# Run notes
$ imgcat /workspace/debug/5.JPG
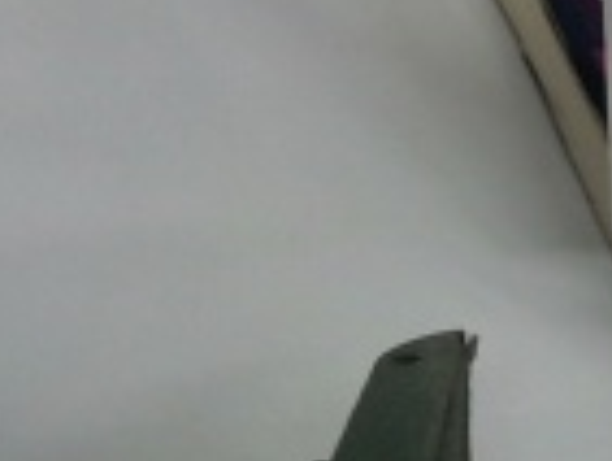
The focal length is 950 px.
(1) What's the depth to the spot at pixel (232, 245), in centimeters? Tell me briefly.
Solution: Looks like 20 cm.
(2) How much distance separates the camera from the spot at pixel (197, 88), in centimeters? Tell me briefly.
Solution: The camera is 22 cm from the spot at pixel (197, 88).
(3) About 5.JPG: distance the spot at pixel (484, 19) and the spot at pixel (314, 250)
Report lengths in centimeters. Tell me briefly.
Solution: ~11 cm
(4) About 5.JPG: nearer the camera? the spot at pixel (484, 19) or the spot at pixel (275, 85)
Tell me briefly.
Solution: The spot at pixel (275, 85) is in front.
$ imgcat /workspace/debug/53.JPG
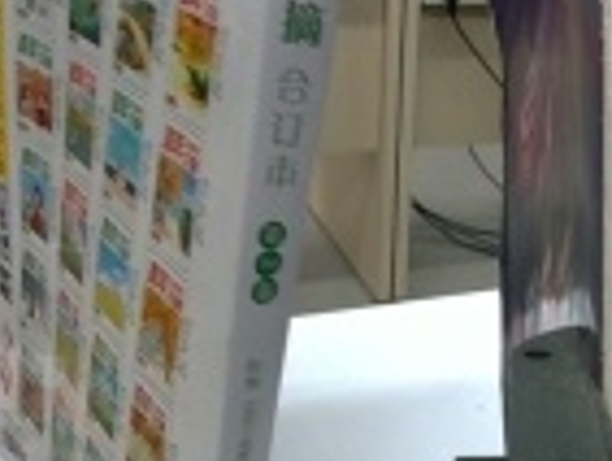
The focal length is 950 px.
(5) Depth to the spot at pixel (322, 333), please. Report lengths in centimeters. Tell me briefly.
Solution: Somewhere near 51 cm.
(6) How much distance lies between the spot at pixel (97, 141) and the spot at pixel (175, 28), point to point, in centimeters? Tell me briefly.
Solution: Straight line: 6 cm.
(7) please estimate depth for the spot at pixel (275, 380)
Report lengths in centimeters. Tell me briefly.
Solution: 25 cm from the camera.
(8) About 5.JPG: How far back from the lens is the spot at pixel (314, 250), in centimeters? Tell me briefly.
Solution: 20 cm, roughly.
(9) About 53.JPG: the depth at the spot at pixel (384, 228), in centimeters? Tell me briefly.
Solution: 188 cm from the camera.
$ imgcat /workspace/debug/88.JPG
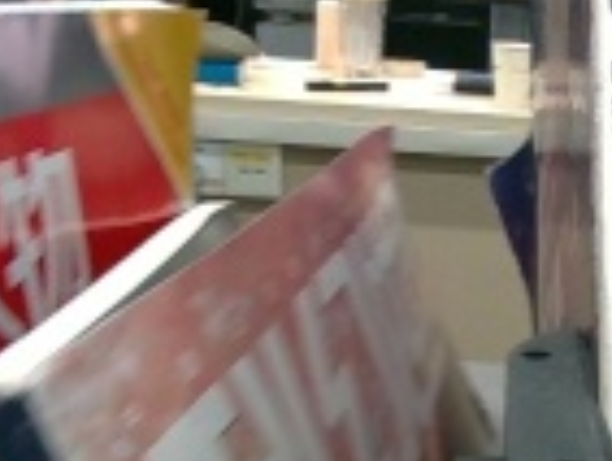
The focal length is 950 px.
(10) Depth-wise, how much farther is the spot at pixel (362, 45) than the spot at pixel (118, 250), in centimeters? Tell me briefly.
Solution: Roughly 157 cm.
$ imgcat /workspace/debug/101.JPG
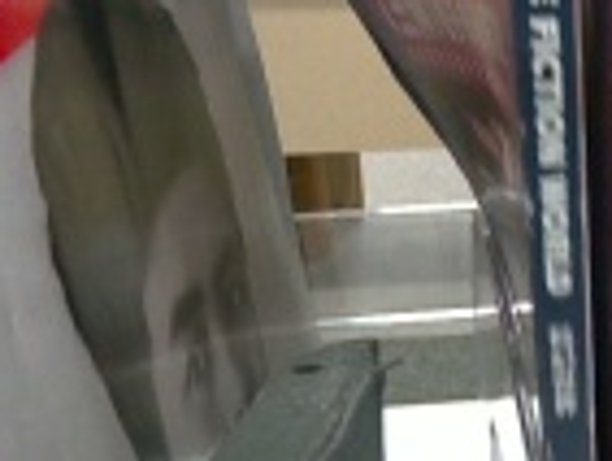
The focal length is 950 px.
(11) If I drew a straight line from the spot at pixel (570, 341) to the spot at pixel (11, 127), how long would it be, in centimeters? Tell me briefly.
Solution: They're about 8 cm apart.
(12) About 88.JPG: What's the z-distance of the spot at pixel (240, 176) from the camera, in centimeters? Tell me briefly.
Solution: Approximately 150 cm.
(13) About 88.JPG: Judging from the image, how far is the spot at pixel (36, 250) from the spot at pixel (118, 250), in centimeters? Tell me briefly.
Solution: 3 cm
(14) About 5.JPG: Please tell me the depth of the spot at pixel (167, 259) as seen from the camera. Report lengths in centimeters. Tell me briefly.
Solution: Its depth is about 19 cm.
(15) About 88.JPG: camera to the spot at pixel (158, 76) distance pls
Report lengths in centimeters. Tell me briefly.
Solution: 22 cm from the camera.
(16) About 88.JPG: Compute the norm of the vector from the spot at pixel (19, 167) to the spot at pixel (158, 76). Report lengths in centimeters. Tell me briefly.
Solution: About 6 cm apart.
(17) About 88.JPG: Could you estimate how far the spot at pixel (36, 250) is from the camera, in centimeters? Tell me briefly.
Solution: I'd say 16 cm.
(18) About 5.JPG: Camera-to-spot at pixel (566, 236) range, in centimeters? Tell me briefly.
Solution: That's 23 cm.
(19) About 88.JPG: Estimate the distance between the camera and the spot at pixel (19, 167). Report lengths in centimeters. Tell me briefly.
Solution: That's 16 cm.
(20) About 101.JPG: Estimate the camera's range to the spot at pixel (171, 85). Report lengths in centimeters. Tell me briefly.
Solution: The depth is 21 cm.
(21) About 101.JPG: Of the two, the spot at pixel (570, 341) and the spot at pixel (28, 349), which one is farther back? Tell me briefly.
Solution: The spot at pixel (28, 349), by depth.
